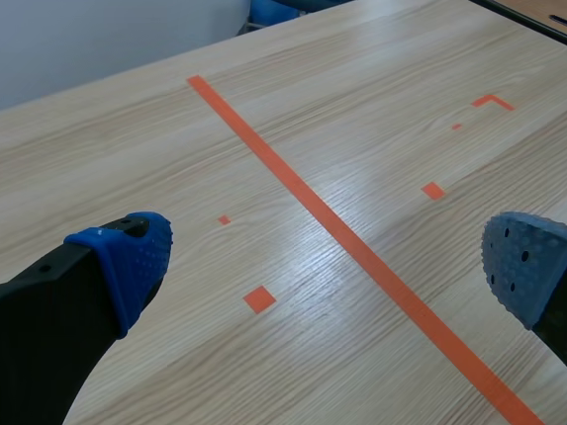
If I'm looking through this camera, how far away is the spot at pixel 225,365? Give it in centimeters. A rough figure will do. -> 30 cm.
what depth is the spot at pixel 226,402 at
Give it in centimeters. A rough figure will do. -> 28 cm.
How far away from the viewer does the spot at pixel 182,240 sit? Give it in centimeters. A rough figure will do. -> 37 cm.
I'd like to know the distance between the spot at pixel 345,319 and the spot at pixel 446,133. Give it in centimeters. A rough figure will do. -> 28 cm.
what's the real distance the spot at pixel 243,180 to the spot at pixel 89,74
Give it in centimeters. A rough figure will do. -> 109 cm.
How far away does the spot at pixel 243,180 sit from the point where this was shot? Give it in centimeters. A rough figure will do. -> 41 cm.
